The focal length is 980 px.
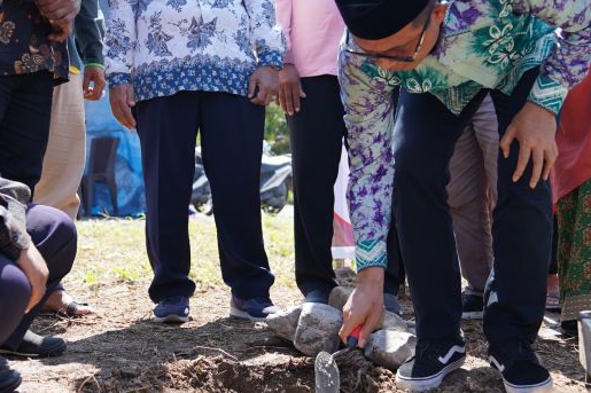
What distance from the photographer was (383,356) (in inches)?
145

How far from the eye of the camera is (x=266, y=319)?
409 cm

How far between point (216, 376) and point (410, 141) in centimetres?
113

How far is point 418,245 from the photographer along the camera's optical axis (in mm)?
3305

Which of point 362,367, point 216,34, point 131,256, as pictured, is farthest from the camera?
point 131,256

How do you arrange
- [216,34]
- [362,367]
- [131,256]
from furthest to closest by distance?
[131,256]
[216,34]
[362,367]

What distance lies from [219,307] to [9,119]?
5.04 ft

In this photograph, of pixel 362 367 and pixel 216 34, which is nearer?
pixel 362 367

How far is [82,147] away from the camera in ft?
16.4

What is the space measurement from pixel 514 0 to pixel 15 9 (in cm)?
190

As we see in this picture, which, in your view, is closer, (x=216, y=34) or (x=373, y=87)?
(x=373, y=87)

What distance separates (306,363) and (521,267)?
990 mm

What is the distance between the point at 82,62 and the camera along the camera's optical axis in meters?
4.81

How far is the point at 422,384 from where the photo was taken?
326 cm

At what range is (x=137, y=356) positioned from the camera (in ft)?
11.9

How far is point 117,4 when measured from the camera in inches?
174

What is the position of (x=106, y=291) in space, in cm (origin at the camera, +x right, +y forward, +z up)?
(-110, 562, -55)

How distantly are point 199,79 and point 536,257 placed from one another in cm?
175

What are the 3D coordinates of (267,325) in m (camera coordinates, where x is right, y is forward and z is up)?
(-0.12, 4.05, -0.54)

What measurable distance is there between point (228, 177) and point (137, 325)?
0.78 m

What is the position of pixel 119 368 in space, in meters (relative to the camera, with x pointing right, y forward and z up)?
(-0.61, 3.34, -0.59)

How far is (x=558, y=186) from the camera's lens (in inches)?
180
